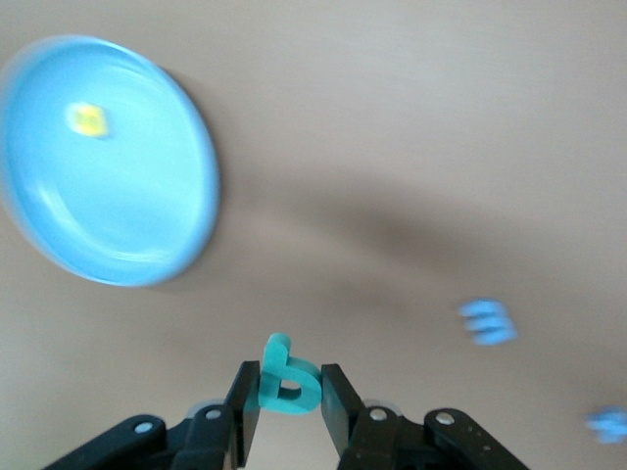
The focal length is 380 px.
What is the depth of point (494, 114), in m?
0.262
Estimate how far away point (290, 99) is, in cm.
28.5
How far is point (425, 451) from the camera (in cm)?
9.9
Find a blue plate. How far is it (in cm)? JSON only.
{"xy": [110, 165], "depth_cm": 32.3}
